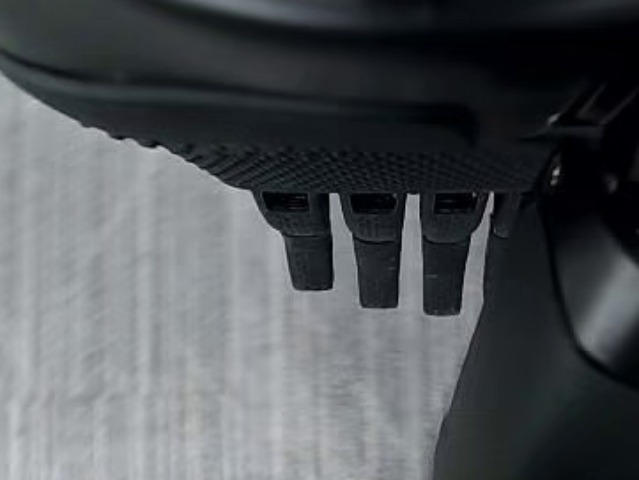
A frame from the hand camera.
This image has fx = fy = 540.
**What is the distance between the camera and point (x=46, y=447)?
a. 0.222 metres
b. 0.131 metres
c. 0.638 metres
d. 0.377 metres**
c

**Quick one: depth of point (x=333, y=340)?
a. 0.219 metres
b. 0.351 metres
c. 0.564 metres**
c

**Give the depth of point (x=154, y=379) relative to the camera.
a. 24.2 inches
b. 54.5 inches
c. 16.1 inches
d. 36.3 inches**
a

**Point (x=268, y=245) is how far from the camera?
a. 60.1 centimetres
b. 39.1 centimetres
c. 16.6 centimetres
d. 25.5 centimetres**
a

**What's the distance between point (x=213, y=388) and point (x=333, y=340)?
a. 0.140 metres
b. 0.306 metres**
a

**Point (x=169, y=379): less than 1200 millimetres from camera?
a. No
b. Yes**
b

